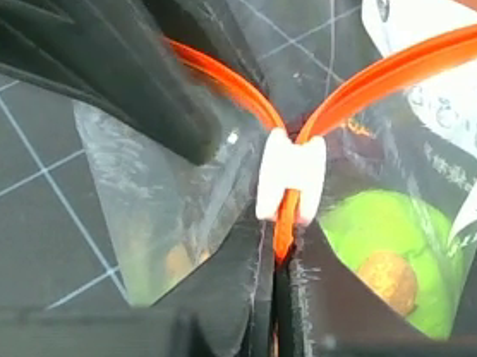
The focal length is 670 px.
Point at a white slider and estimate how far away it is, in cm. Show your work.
Pixel: (292, 165)
Endpoints: (259, 172), (323, 185)
Apparent size = √((323 - 259)² + (185 - 172)²) = 65 px
Actual size ≈ 1.1 cm
Depth = focal length × actual size / apparent size = 670 × 1.1 / 65 = 11.3 cm
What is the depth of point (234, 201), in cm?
14.3
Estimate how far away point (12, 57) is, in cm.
14.4
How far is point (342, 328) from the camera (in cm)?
8.0
